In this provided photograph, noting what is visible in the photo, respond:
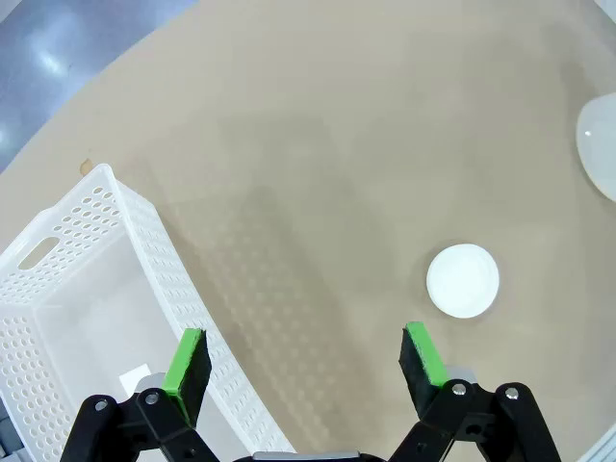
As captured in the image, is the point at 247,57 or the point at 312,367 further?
the point at 247,57

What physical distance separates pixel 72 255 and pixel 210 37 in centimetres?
23.6

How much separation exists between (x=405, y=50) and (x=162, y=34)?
0.241 meters

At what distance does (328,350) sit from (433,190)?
142 millimetres

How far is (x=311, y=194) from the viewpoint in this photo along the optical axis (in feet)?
0.844

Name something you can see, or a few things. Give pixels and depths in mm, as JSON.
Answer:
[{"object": "cap", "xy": [462, 279], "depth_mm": 230}]

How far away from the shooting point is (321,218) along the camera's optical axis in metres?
0.254

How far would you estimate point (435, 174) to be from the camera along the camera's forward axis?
0.822 feet

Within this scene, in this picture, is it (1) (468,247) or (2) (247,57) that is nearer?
(1) (468,247)

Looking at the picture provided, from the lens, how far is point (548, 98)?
0.248 meters

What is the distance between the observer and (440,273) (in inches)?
9.09

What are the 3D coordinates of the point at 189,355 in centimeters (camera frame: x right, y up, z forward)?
(-4.1, -4.1, 11.2)

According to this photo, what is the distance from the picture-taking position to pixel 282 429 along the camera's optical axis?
239 millimetres

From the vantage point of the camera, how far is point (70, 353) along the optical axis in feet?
0.850

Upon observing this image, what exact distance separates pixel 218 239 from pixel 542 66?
1.108 feet

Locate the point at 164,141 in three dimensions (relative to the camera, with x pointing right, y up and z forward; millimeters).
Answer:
(-123, 83, 276)

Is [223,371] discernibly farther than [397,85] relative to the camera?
No

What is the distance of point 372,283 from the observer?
24.5 cm
